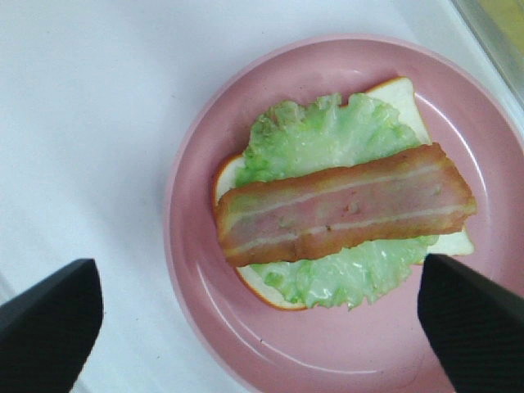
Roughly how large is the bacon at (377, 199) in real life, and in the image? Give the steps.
Actual size ≈ 13.6 cm
Edges: (218, 230), (466, 183)
Apparent size = √((466 − 218)² + (230 − 183)²) = 252 px
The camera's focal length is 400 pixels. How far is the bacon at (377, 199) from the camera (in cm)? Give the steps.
Depth = focal length × actual size ÷ apparent size = 400 × 13.6 ÷ 252 = 21.6 cm
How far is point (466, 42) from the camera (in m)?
0.262
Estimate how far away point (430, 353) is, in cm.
24.2
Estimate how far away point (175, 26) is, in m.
0.244
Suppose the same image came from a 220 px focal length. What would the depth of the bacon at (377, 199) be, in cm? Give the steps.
Depth = focal length × actual size ÷ apparent size = 220 × 13.6 ÷ 252 = 11.9 cm
